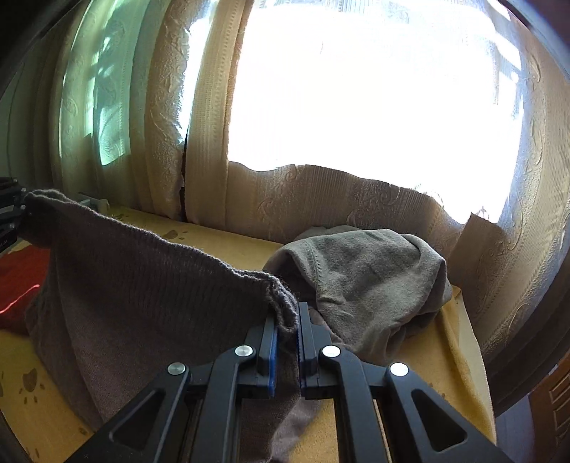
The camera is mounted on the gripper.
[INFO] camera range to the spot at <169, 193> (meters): 0.412
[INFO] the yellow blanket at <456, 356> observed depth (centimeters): 20.8
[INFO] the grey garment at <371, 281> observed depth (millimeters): 264
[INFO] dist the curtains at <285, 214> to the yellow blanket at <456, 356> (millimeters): 383
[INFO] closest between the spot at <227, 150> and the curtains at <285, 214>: spot at <227, 150>
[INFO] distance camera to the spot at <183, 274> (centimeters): 11.9
